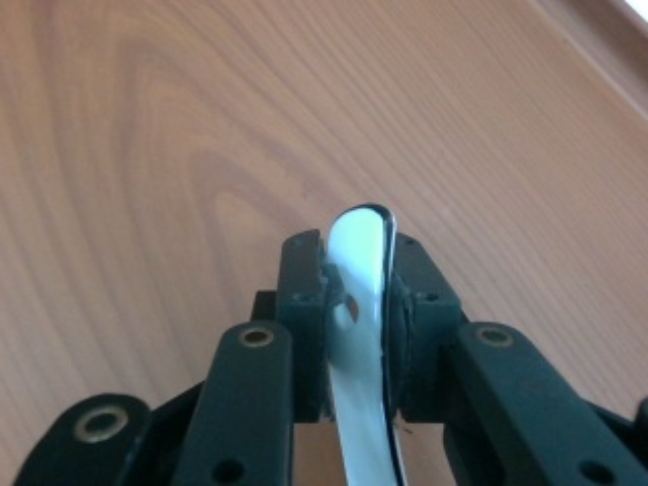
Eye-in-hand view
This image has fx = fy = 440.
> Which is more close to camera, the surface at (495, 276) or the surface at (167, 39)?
surface at (495, 276)
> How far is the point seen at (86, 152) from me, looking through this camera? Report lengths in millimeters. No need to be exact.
137
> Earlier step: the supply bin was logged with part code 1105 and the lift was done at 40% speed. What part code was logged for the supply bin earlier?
The supply bin was logged with part code 1105.
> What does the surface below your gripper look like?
Light brown wood grain
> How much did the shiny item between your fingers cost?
Can't tell from the photo
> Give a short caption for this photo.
Gripper holding a shiny metal object
